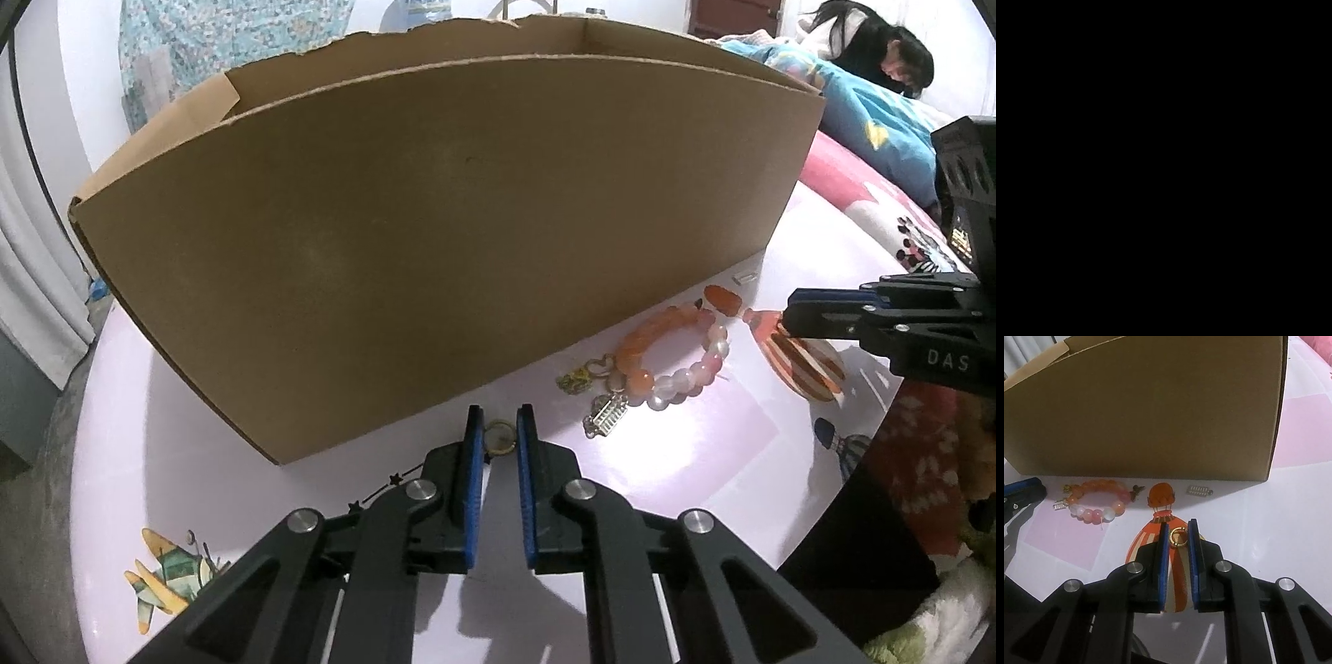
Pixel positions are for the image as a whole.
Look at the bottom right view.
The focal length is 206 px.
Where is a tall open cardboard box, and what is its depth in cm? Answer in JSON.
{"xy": [1146, 401], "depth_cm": 10.0}
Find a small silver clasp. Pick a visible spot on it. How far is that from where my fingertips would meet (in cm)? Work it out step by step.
Where the fingertips would meet: pixel (1179, 535), depth ≈ 12.9 cm
Small silver clasp: pixel (1197, 491), depth ≈ 14.6 cm
Forward = object depth − fingertip depth = 14.6 − 12.9 = 1.7 cm
Right of the fingertips ≈ 1.3 cm
Down from the fingertips ≈ -2.8 cm
Total distance = √(forward² + right² + down²) = √(1.7² + 1.3² + (-2.8)²) = 3.5 cm
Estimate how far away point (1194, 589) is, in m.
0.067
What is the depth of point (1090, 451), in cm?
14.7
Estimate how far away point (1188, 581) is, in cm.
10.9
